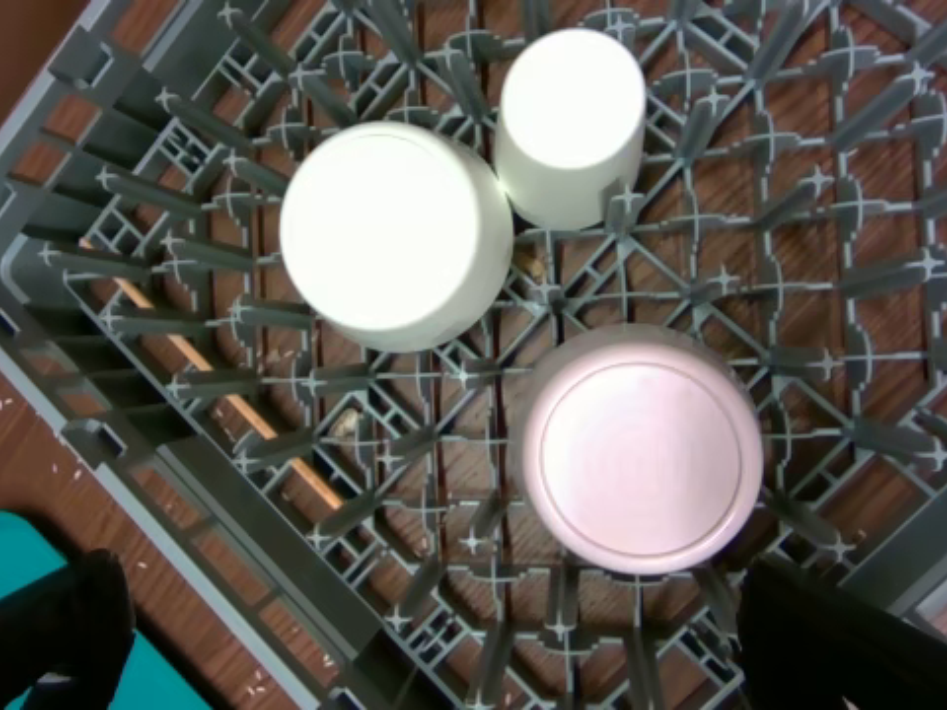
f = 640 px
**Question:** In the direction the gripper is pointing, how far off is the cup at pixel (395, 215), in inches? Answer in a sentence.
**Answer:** For the fingertips to be even with the cup at pixel (395, 215), the arm must advance 8.8 inches.

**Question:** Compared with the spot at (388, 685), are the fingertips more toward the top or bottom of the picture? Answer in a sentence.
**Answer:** The fingertips are closer to the top edge than the spot at (388, 685).

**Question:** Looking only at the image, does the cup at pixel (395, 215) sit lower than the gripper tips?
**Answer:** No.

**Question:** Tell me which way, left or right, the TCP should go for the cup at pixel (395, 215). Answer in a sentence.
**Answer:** From the hand's current position, the cup at pixel (395, 215) is to the left.

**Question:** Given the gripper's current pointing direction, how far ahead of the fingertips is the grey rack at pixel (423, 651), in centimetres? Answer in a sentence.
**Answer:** Along the tool axis, the grey rack at pixel (423, 651) sits beyond the tool tip by 19.6 centimetres.

